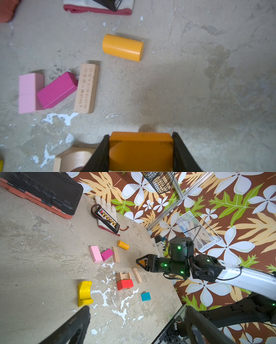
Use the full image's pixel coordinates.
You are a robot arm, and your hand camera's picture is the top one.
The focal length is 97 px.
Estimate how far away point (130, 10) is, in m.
0.18
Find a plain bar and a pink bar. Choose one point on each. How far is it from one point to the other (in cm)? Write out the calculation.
Plain bar: at (86, 88), depth ≈ 15.5 cm
Pink bar: at (29, 93), depth ≈ 15.8 cm
Gap in the image plane ≈ 9.7 cm
Depth gap = 15.8 - 15.5 = 0.3 cm
Straight-line distance = √(gap in the image plane² + depth gap²) = √(9.7² + 0.3²) = 9.7 cm
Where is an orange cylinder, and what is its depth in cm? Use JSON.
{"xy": [123, 47], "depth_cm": 14.7}
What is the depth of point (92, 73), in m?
0.16
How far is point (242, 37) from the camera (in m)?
0.16
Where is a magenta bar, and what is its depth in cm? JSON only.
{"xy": [57, 90], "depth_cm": 15.6}
